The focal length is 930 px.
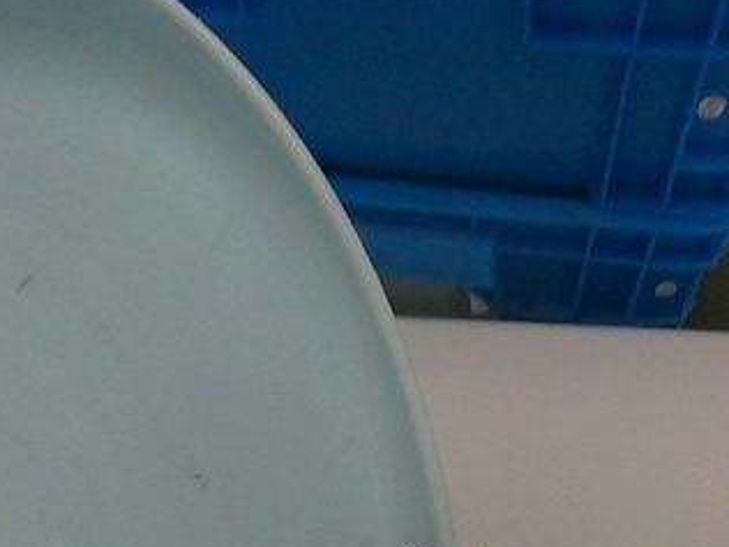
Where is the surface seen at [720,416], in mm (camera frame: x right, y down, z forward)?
(153, 62, 394)

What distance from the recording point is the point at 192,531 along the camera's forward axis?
0.377 ft

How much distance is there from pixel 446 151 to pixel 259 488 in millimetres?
306

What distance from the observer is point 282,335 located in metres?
0.112

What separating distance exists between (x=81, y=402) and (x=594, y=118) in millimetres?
296

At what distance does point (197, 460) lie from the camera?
116 millimetres

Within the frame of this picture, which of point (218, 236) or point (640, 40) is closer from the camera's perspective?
point (218, 236)

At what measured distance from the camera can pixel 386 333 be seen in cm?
9.1

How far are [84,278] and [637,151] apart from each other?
0.305 metres

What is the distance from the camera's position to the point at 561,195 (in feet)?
1.358

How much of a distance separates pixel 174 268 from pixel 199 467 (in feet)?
0.084

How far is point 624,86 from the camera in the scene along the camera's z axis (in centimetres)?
36.0

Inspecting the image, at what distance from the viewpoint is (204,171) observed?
0.386ft

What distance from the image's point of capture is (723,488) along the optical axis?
0.374 meters

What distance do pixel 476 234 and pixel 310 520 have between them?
324mm

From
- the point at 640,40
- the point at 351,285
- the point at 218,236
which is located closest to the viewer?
the point at 351,285

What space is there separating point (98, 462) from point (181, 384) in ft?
0.054

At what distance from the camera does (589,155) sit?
15.52 inches

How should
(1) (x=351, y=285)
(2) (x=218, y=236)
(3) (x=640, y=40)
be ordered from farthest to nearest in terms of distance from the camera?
(3) (x=640, y=40) > (2) (x=218, y=236) > (1) (x=351, y=285)

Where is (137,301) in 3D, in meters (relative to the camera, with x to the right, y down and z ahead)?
(-0.030, 0.004, 0.121)

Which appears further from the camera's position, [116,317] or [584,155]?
[584,155]

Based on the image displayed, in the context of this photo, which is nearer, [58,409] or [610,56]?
[58,409]

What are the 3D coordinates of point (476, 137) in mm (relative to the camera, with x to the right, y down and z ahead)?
(46, -56, 396)
